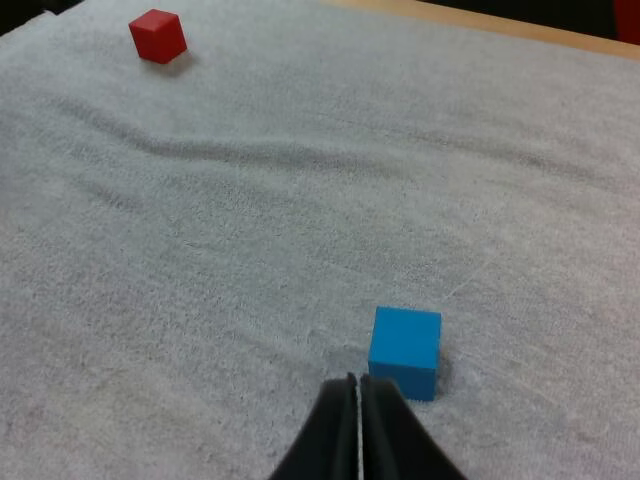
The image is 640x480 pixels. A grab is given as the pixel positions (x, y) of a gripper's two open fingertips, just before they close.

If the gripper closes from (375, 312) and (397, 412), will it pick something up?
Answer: Yes

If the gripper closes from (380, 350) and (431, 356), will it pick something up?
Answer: No

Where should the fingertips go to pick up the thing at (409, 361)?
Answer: [[354, 354], [456, 366]]

